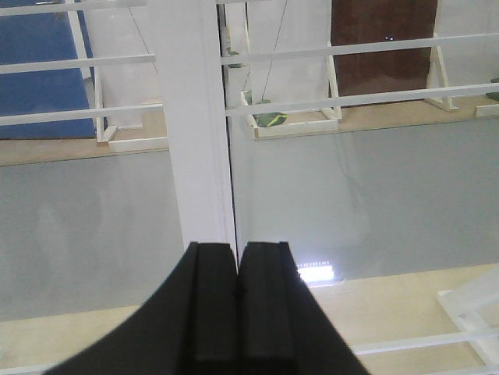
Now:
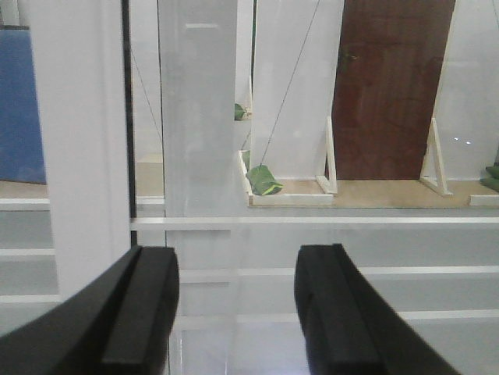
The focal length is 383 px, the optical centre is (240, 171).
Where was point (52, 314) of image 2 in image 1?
on the gripper
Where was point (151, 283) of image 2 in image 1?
on the gripper
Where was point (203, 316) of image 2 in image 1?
[208, 103]
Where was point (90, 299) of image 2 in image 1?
on the gripper
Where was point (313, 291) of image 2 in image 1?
on the gripper
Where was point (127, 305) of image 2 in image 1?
on the gripper
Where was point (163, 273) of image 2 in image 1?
on the gripper
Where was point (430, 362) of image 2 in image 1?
on the gripper
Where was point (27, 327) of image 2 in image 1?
on the gripper
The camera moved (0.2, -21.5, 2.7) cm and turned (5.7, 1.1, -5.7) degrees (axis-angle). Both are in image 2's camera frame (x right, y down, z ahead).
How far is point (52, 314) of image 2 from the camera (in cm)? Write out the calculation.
Match in image 1: it moves with the camera, so can't triangulate
Estimated depth ≈ 8.3 cm
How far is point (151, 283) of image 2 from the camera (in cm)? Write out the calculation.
Match in image 1: it moves with the camera, so can't triangulate
Estimated depth ≈ 9.4 cm
